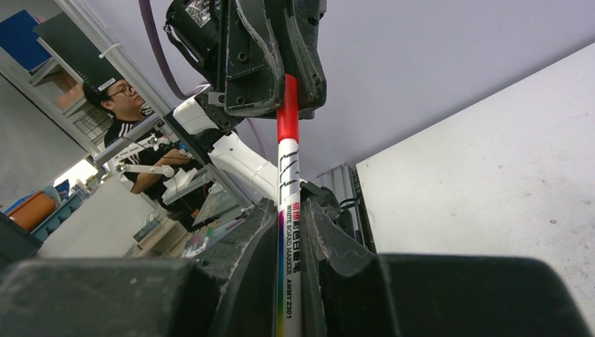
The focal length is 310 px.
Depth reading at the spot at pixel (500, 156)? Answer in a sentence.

The spot at pixel (500, 156) sits about 53 cm away.

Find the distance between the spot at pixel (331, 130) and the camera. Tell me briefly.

Close to 76 cm.

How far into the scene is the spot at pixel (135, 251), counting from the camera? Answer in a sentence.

I'd say 247 cm.

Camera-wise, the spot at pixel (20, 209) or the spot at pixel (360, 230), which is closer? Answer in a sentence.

It looks like the spot at pixel (360, 230) is nearer.

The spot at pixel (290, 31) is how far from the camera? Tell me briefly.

About 19 cm.

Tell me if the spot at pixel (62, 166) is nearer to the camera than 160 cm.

No.

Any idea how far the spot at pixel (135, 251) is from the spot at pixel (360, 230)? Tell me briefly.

Approximately 244 cm.

